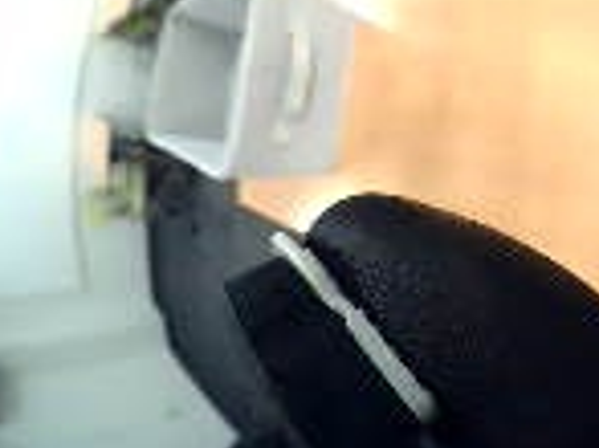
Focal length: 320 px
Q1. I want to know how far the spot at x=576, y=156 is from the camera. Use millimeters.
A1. The depth is 218 millimeters.

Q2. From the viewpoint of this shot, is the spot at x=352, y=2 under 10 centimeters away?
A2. No

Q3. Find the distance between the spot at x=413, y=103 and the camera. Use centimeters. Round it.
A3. 32 centimeters.

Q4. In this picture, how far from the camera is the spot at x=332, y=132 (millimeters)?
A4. About 384 millimeters from the camera.

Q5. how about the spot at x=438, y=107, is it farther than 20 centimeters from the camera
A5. Yes

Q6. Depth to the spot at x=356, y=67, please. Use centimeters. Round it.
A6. The depth is 37 centimeters.

